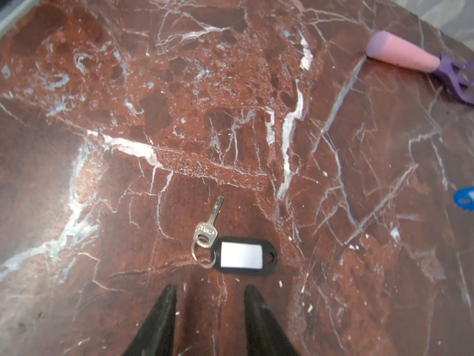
Input: To slide the black-and-white key tag at pixel <245, 255> away from the pink handle, which way should I push it, right or left, from the camera's view?
Output: left
Input: Would a person facing the camera see the pink handle to the right of the black-and-white key tag at pixel <245, 255>?
Output: no
Input: If the photo were flipped upside down, which of the black-and-white key tag at pixel <245, 255> or the pink handle would end up nearer the bottom edge?
Output: the pink handle
Input: Towing the black-and-white key tag at pixel <245, 255> and the pink handle away from the lens together, is the black-and-white key tag at pixel <245, 255> the trailing one?
Output: yes
